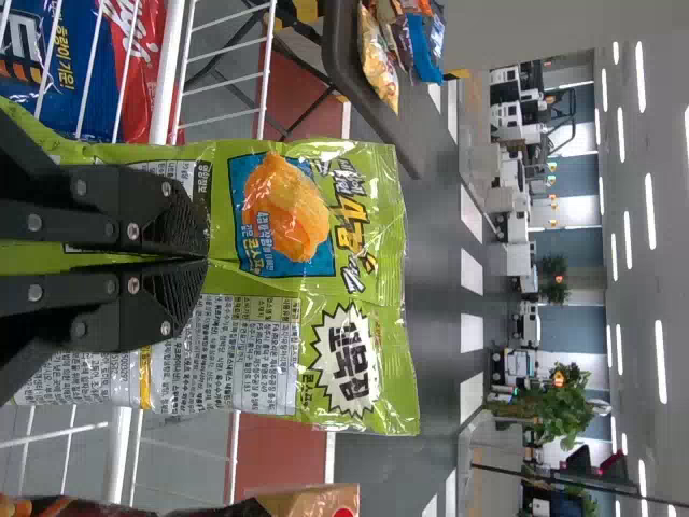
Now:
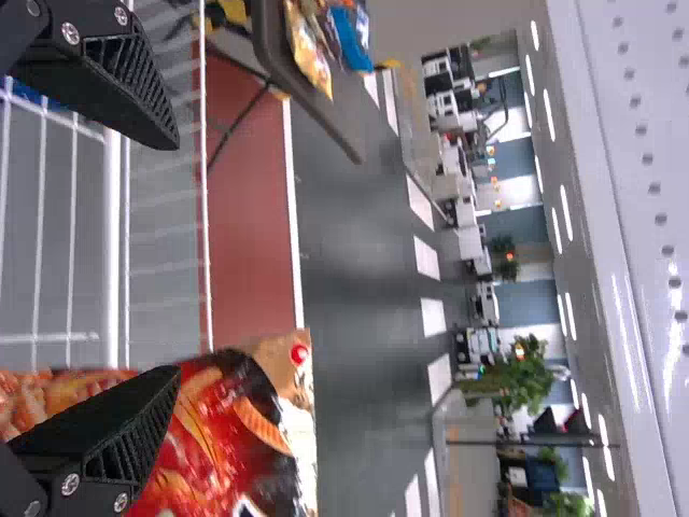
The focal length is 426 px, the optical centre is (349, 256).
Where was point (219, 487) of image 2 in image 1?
out of view
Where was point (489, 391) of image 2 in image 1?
[521, 417]
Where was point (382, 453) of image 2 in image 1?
[403, 469]
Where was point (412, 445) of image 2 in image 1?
[435, 462]
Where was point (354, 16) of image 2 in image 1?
[430, 24]
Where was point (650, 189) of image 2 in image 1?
out of view
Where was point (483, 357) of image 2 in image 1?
[519, 379]
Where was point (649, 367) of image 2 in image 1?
out of view
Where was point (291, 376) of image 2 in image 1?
out of view
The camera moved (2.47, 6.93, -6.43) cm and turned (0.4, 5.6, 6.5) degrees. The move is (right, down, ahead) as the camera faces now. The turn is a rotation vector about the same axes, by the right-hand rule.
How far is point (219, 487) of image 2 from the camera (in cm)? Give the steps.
Same point in image 1: out of view, so can't triangulate
Depth by eye ~ 21.8 cm
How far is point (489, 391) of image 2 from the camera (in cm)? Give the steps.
Same point in image 1: (521, 417)
Lens distortion: small
Without the rotation = (521, 417) rotated by (-0.4, -5.6, -6.5) degrees = (491, 397)
Shift in y = 397 - 391 = 6 px, too small to triangulate
Depth by eye ~ 672.9 cm
